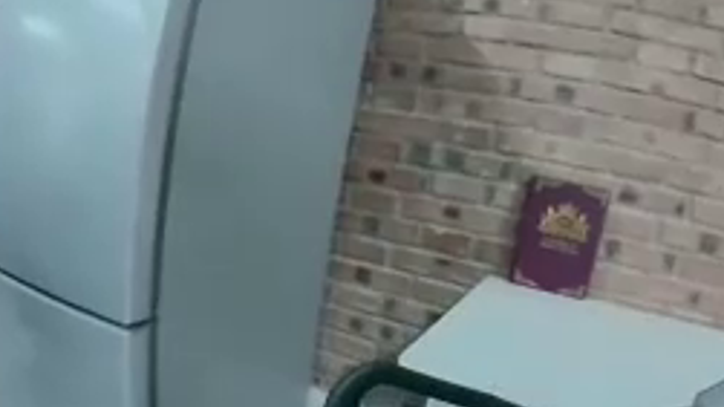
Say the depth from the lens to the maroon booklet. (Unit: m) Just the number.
0.847
